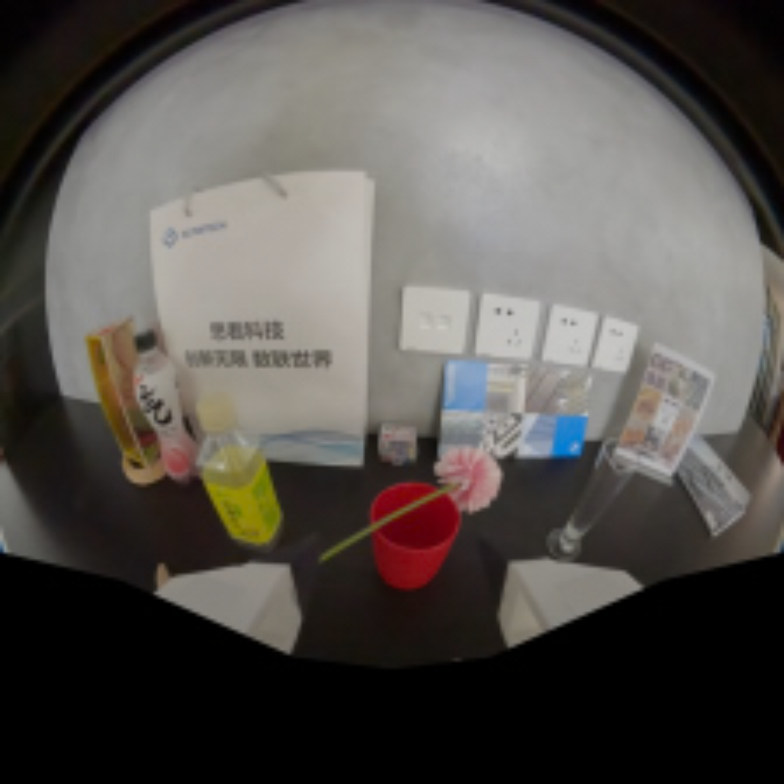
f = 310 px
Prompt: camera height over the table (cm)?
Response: It's 28.4 cm up.

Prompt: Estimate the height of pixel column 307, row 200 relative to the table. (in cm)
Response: Its height is 32.4 cm.

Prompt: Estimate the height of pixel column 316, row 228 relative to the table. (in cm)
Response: Its height is 29.6 cm.

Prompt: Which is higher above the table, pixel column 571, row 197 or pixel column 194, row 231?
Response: Pixel column 571, row 197 is higher.

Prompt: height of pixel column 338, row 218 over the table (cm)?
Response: Its height is 30.5 cm.

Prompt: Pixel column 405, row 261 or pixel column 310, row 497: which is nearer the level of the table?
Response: It's pixel column 310, row 497.

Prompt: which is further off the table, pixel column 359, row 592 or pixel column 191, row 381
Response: Pixel column 191, row 381 is higher.

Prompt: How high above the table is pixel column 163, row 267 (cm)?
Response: Its height is 27.6 cm.

